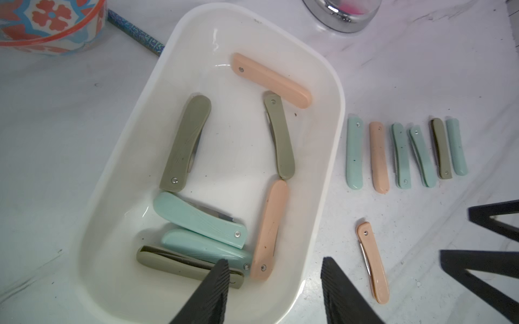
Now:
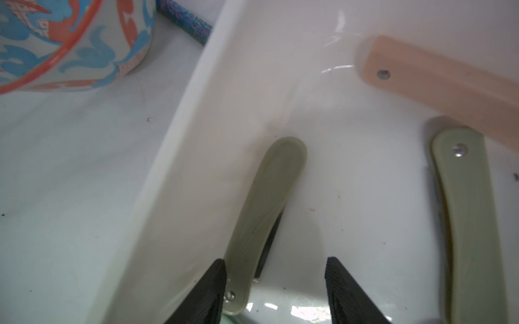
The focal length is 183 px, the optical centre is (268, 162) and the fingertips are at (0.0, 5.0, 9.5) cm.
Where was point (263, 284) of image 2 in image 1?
[193, 176]
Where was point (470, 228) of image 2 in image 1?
[279, 131]
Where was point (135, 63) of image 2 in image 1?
[92, 45]
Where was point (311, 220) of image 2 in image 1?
[217, 139]
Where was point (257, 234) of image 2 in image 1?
[188, 143]
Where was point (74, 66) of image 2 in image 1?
[67, 39]
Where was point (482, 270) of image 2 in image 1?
[284, 146]
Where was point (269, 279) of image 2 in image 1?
[196, 173]
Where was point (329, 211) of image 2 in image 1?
[226, 133]
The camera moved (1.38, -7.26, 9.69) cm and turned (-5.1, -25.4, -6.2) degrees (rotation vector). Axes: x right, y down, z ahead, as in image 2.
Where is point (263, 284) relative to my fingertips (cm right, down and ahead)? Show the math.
In image 1: (193, 176)
Lens distortion: small
Without the rotation = (193, 176) rotated by (5.1, 25.4, 6.2) degrees = (278, 156)
Shift in y = 156 - 284 = -128 px
Pixels from centre = 156 - 162 = -6 px
Depth = (focal length * move down - pixels from centre * move ahead) / shift = (183 * (-7.26) - (-6) * 9.69) / (-128) = (-1328.58 - (-58.14)) / (-128) = -1270.44 / (-128) = 9.9 cm
Right of the camera ~ -0.2 cm
Down from the camera ~ 6.2 cm
From the fingertips = (right, down, depth) - fingertips = (-0.2, 6.2, 9.9) - (0.0, 5.0, 9.5) = (-0.2, 1.2, 0.4) cm
Would the fingertips close on that exact spot? maybe
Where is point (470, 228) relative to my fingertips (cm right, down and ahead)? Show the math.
In image 1: (279, 131)
Lens distortion: small
Without the rotation = (279, 131) rotated by (5.1, 25.4, 6.2) degrees = (375, 114)
Shift in y = 114 - 228 = -114 px
Pixels from centre = 114 - 162 = -48 px
Depth = (focal length * move down - pixels from centre * move ahead) / shift = (183 * (-7.26) - (-48) * 9.69) / (-114) = (-1328.58 - (-465.12)) / (-114) = -863.46 / (-114) = 7.6 cm
Right of the camera = (x - centre x) * depth / focal length = (470 - 268) * 7.6 / 183 = 8.4 cm
Down from the camera = (y - centre y) * depth / focal length = (228 - 162) * 7.6 / 183 = 2.7 cm
From the fingertips = (right, down, depth) - fingertips = (8.4, 2.7, 7.6) - (0.0, 5.0, 9.5) = (8.4, -2.3, -1.9) cm
Would the fingertips close on that exact spot? no
